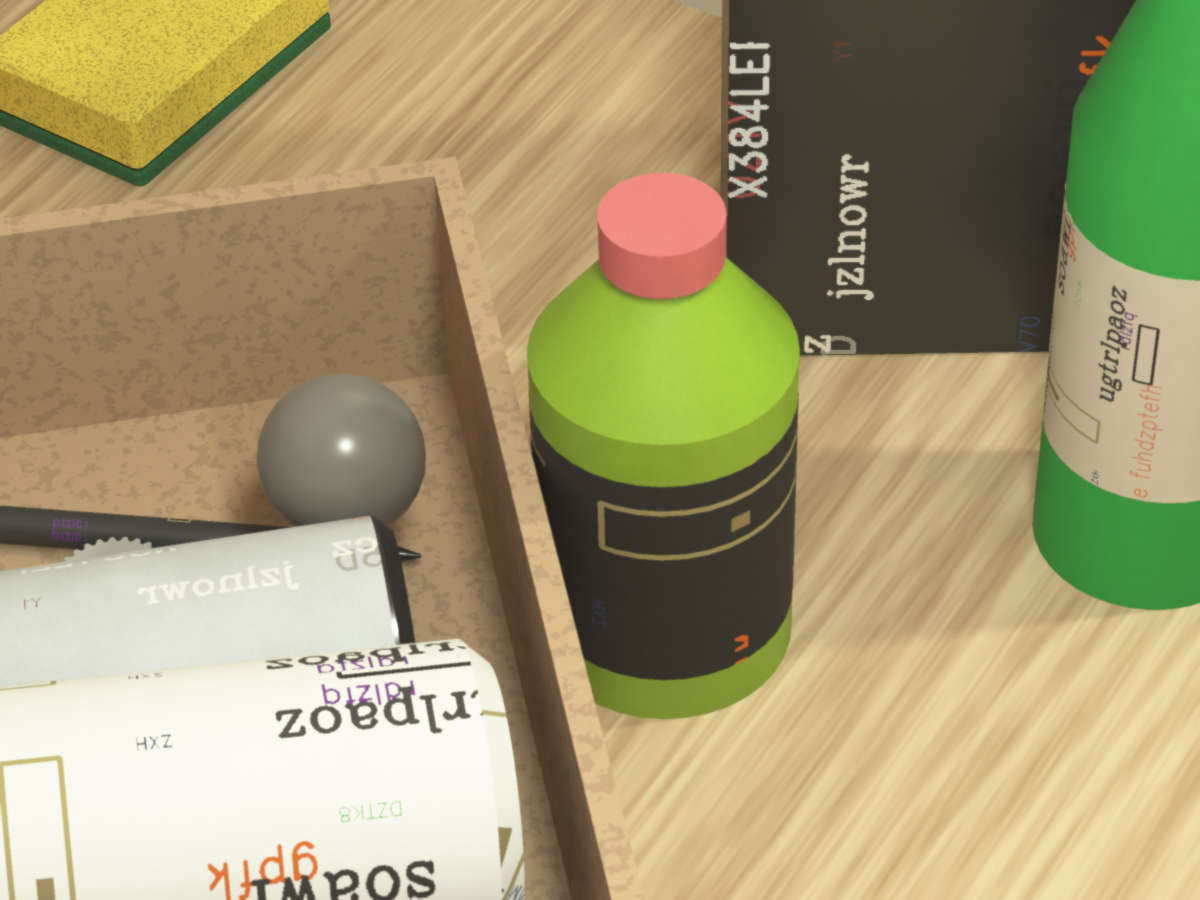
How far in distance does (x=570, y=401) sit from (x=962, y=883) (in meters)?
0.152

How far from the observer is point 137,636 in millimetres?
784

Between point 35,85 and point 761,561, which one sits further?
point 35,85

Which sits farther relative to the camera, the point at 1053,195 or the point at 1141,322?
the point at 1053,195

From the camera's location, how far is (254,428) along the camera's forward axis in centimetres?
92.6

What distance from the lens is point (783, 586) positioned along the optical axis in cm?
84.3

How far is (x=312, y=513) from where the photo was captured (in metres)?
0.830

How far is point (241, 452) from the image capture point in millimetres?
919

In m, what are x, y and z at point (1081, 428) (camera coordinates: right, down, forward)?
(0.122, -0.005, 0.843)

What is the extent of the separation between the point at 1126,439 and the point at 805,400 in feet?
0.408

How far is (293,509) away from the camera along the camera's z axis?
2.730 ft

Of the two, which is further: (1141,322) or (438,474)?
(438,474)

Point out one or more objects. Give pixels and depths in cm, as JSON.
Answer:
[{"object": "ball", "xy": [340, 452], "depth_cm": 82.4}]

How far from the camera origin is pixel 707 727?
2.783ft

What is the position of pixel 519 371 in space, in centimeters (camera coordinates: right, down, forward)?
(-2.3, -2.2, 94.5)

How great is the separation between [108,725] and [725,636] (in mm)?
177

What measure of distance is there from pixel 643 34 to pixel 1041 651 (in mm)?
283

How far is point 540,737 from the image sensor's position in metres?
0.824
